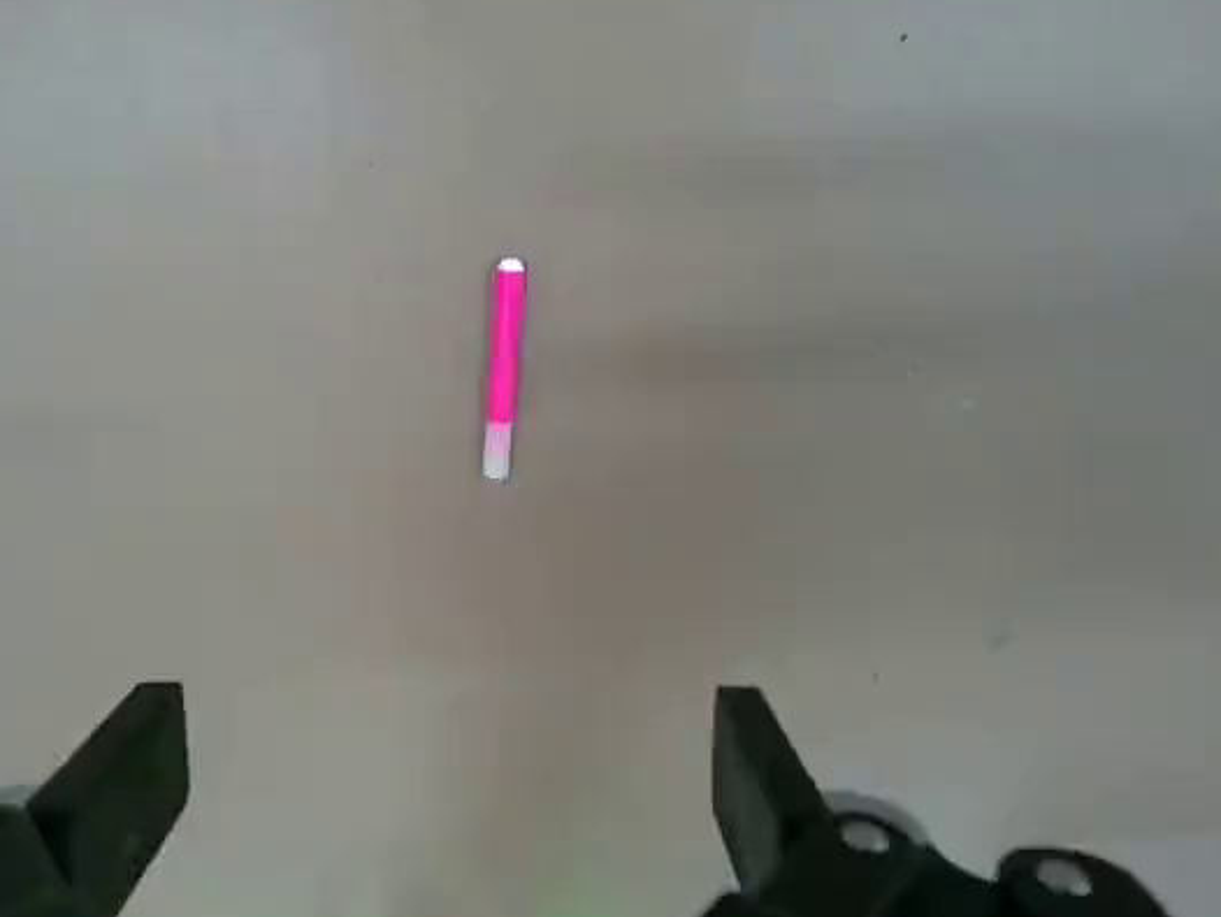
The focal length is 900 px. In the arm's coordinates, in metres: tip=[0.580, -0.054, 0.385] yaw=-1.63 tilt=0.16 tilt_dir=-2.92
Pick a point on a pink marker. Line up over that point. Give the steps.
Pink marker: at (507, 323)
Going straight down, the gripper lands at: (470, 312)
Error right in the picture ~ 0.021 m
Error up in the picture ~ -0.006 m
Picture right, in the arm's axes = (cos(yaw), sin(yaw)) = (cos(-1.63), sin(-1.63)) = (-0.059, -0.998)
Picture up, in the arm's axes = (-sin(yaw), cos(yaw)) = (0.998, -0.059)
Move = error right * picture right + error up * picture up = 0.021 * (-0.059, -0.998) + (-0.006) * (0.998, -0.059) = (-0.007, -0.021) m
Target = tip + move = (0.580, -0.054) + (-0.007, -0.021) = (0.573, -0.075) m
Length of the move = sqrt((-0.007)**2 + (-0.021)**2) = 0.022 m
Already lined up (within 0.02 m)? 0.022 >= 0.02, so no
